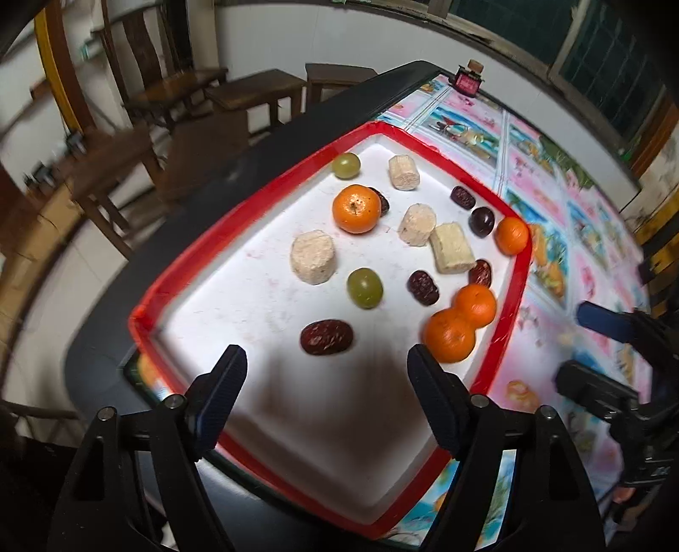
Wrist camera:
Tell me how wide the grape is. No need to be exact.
Around 23 mm.
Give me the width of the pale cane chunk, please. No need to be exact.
Around 31 mm.
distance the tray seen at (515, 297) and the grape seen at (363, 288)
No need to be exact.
Around 134 mm.
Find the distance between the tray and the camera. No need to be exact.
Around 175 mm.
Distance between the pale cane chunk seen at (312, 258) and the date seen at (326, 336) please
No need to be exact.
Around 50 mm.
